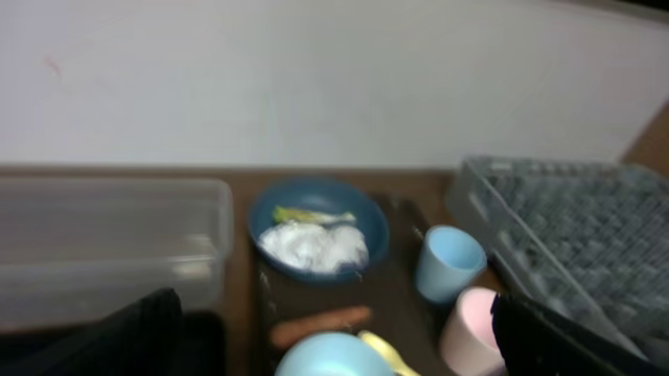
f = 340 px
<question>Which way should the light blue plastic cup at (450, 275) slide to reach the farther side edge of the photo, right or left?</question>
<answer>left</answer>
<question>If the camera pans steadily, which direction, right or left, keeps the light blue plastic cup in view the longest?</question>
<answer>right</answer>
